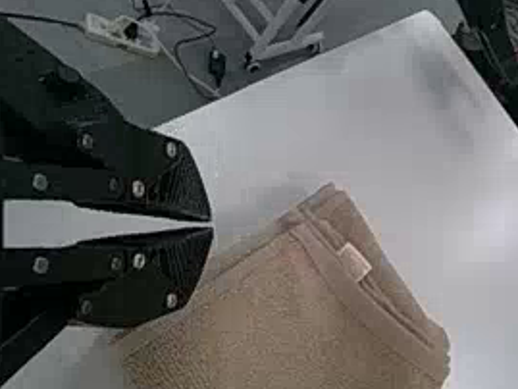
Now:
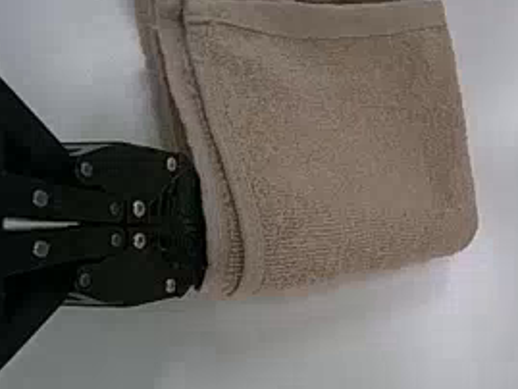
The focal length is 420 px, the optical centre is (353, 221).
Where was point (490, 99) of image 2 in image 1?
[498, 340]
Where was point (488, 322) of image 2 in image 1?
out of view
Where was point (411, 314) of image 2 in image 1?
out of view
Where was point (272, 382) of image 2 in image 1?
out of view
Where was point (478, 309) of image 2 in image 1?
out of view
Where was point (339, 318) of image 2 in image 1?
out of view
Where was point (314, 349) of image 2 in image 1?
out of view
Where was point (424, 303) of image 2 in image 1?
out of view
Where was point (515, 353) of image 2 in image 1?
out of view
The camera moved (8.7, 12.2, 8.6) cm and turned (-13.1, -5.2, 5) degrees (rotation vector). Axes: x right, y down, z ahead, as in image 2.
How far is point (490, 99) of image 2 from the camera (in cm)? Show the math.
Same point in image 1: (498, 340)
Lens distortion: small
With the camera's turn undone = (498, 340) rotated by (13.1, 5.2, -5) degrees = (542, 229)
Disparity in y = 229 − 99 = 130 px
Pixels from centre = 229 − 221 = 8 px
Depth = (focal length × move down − pixels from centre × move ahead) / disparity = (420 × 12.2 − 8 × 8.6) / 130 = (5124 − 68.8) / 130 = 5055.2 / 130 = 38.9 cm
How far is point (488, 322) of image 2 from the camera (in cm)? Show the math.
Same point in image 1: out of view, so can't triangulate
Depth ≈ 29.8 cm
